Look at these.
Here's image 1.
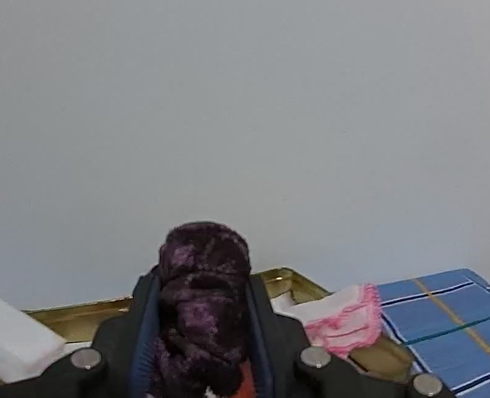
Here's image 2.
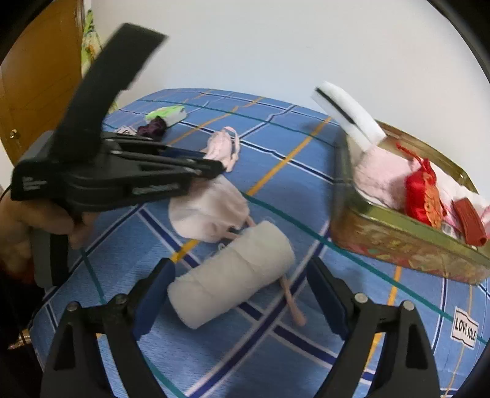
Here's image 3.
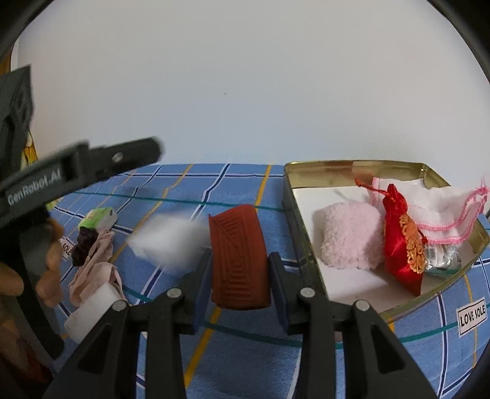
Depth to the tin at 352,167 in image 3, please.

9.3 inches from the camera.

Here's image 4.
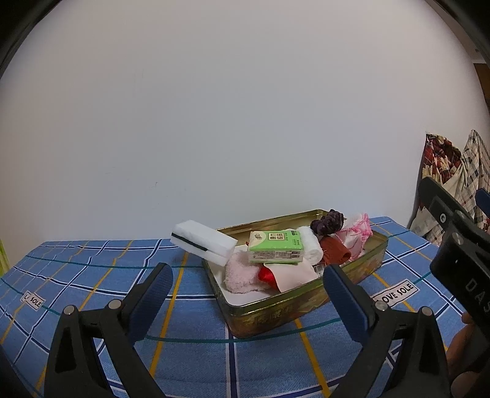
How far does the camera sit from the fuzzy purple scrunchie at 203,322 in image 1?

The fuzzy purple scrunchie at 203,322 in image 1 sits about 3.8 inches away.

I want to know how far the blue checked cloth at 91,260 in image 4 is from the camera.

I'd say 12.6 inches.

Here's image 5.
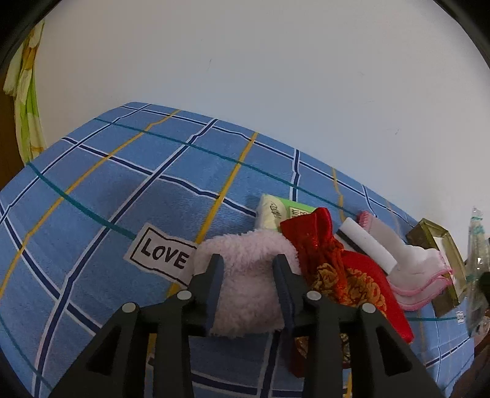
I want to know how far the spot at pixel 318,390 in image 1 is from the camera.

Roughly 2.8 inches.

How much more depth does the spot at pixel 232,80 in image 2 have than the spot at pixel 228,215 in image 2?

I'd say 9.1 inches.

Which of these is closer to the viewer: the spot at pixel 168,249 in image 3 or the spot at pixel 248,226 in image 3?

The spot at pixel 248,226 in image 3 is closest.

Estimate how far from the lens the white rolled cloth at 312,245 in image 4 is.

Roughly 10.5 inches.

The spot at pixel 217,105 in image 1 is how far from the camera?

14.4 inches.

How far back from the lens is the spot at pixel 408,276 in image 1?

It's about 18.2 inches away.

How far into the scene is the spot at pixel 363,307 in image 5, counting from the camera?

It's 2.4 inches away.

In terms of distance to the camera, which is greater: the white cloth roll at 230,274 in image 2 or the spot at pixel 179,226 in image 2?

The spot at pixel 179,226 in image 2 sits farther back.

